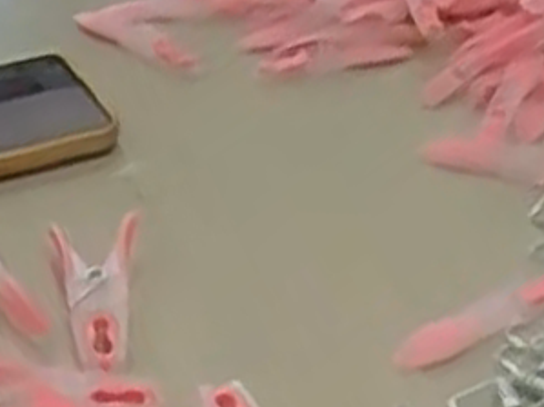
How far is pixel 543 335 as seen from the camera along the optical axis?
1.544 feet

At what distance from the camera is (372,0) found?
2.120ft

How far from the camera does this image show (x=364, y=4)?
0.64m

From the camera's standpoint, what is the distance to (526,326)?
475 mm

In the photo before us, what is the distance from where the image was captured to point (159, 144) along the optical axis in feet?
1.83

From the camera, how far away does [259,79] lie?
0.61 m

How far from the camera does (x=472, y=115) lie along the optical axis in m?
0.58

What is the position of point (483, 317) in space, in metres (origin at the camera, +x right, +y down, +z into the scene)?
(0.074, 0.040, 0.477)

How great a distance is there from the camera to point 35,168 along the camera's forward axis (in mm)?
528

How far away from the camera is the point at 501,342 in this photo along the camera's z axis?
18.36 inches
